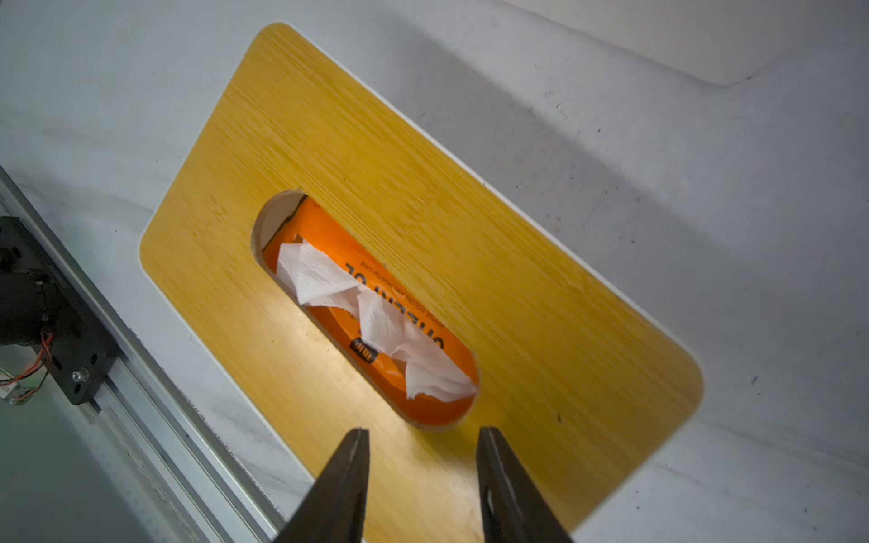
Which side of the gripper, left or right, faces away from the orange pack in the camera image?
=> Right.
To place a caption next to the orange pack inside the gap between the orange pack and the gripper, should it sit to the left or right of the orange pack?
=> Right.
